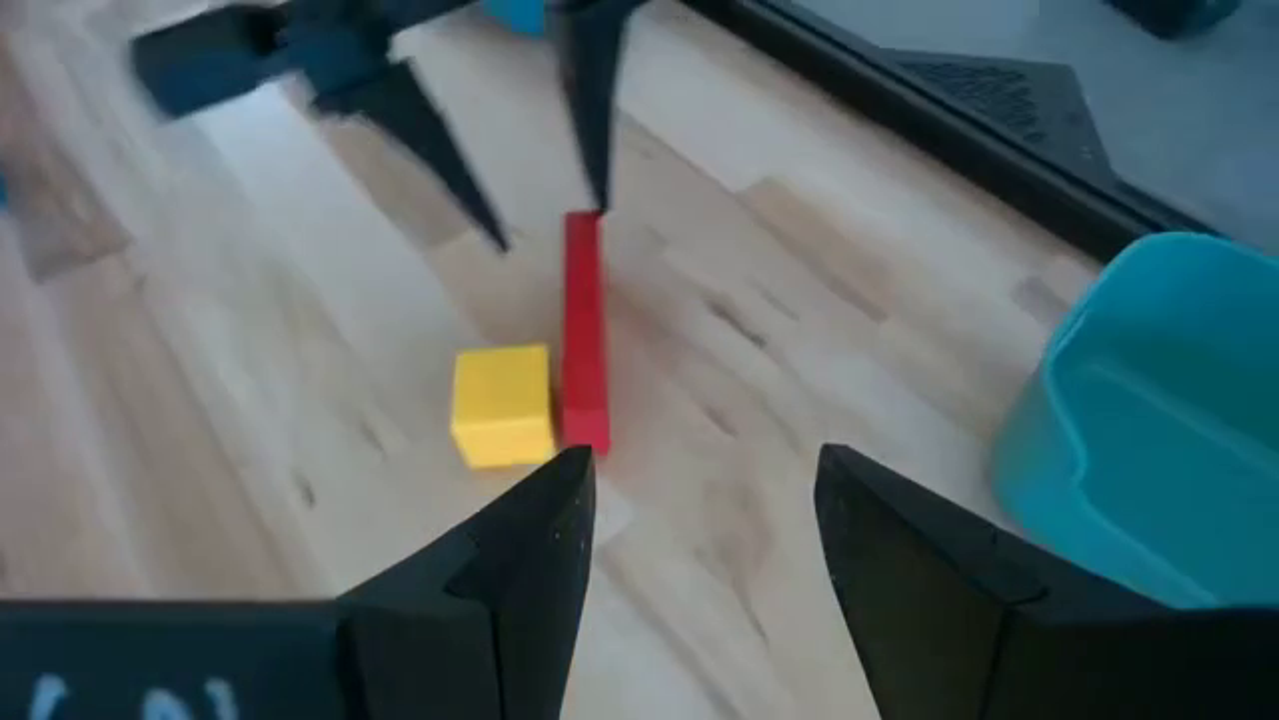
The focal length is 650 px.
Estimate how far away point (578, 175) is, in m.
0.309
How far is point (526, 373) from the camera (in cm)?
21.0
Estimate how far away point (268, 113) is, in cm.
33.6
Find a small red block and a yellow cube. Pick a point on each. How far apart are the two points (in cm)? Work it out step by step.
Small red block: at (584, 367), depth ≈ 21.3 cm
Yellow cube: at (504, 437), depth ≈ 20.6 cm
Difference in the image plane ≈ 3.3 cm
Depth difference = 21.3 - 20.6 = 0.7 cm
Distance = sqrt(difference in the image plane^2 + depth difference^2) = sqrt(3.3^2 + 0.7^2) = 3.4 cm
